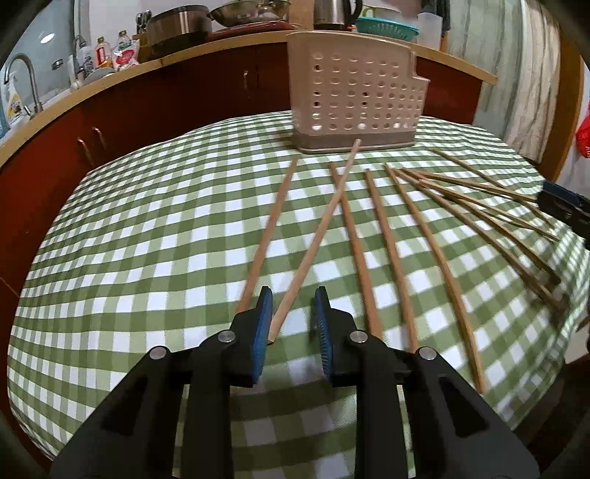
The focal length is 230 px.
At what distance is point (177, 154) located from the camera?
283mm

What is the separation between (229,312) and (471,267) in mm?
179

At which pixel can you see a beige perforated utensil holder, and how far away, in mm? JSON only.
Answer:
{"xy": [354, 95], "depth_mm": 209}

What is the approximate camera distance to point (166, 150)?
0.981 ft

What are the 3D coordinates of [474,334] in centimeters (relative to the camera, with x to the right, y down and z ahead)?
(11.8, 6.3, 10.5)

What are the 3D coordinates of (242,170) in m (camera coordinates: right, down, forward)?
(-0.058, -0.074, 0.235)

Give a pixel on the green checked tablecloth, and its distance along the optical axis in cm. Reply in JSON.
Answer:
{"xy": [148, 228], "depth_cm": 17.9}

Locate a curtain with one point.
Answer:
(531, 73)

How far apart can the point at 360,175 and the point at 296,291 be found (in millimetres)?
147

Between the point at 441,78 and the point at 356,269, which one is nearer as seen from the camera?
the point at 356,269

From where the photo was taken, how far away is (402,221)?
176 millimetres

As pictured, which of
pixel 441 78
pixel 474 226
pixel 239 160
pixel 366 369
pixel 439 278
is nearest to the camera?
pixel 366 369

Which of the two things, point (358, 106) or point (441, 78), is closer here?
point (358, 106)

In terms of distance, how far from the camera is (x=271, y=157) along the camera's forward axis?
0.252m

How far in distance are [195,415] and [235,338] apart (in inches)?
1.41

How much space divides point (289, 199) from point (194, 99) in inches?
28.22

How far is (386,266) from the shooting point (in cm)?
14.5

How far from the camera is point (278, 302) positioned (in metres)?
0.131

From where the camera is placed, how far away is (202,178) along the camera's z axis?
0.752 ft

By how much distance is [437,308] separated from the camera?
0.120 metres
